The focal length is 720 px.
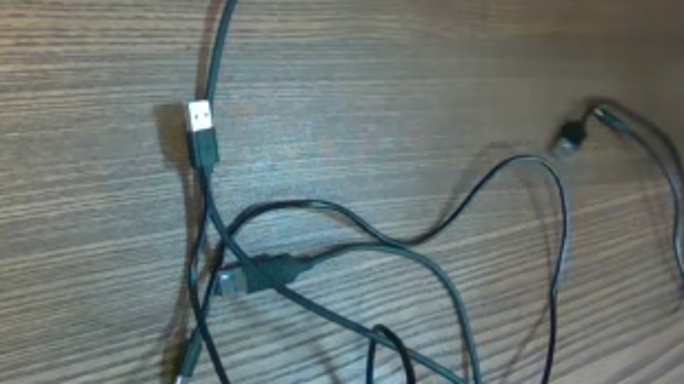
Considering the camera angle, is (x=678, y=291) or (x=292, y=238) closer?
(x=292, y=238)

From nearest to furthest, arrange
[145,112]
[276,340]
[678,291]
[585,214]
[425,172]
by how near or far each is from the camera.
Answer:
[145,112] → [276,340] → [425,172] → [585,214] → [678,291]

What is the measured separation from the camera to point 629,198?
57.2 centimetres

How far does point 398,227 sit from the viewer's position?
409 millimetres

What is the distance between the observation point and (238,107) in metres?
0.338

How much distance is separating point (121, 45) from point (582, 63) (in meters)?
0.352

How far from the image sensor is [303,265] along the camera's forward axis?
35.8cm

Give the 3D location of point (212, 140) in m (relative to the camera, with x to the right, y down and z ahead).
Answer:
(-0.059, -0.023, 0.322)

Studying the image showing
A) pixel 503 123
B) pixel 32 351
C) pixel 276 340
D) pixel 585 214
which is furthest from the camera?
pixel 585 214

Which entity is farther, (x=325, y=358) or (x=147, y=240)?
(x=325, y=358)

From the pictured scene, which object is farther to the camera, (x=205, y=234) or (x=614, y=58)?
(x=614, y=58)

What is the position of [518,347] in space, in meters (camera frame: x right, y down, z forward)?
(0.107, 0.097, 0.479)

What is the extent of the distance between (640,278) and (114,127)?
431 mm

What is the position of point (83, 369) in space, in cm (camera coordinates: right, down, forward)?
(-10.6, 7.3, 28.4)

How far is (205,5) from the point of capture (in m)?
0.326

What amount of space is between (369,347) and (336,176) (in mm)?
93

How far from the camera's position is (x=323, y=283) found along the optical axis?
37.1 cm

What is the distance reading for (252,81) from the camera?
0.343m

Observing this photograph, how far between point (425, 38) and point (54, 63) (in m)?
0.224

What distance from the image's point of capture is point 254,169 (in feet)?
1.126

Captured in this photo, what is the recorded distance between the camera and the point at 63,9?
0.279m

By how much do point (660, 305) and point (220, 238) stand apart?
15.79 inches
